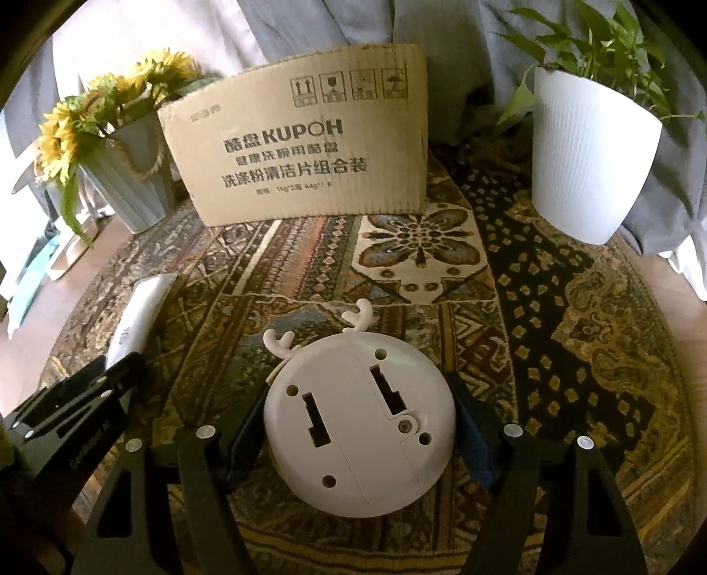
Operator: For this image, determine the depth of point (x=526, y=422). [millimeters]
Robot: ~110 mm.
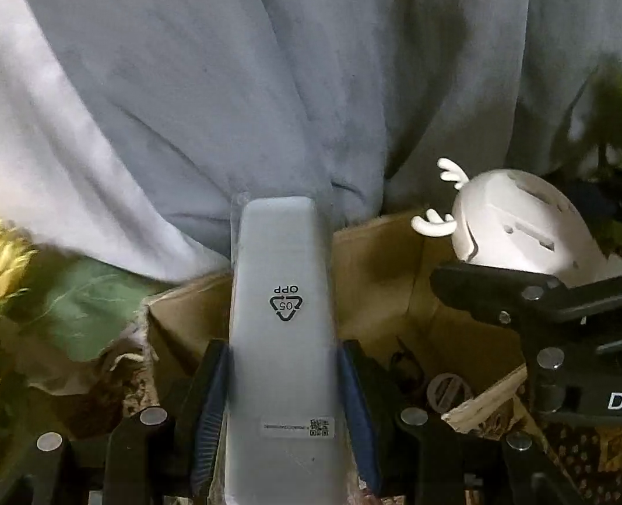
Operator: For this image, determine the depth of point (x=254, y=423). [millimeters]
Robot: ~99 mm.
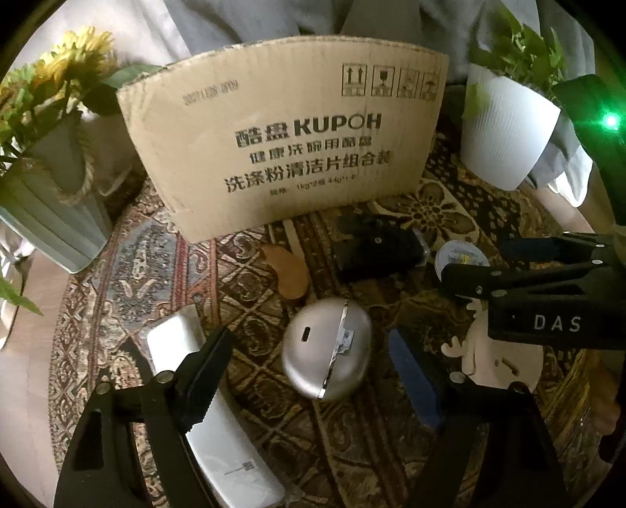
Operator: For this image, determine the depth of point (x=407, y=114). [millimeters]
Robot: ~146 mm.
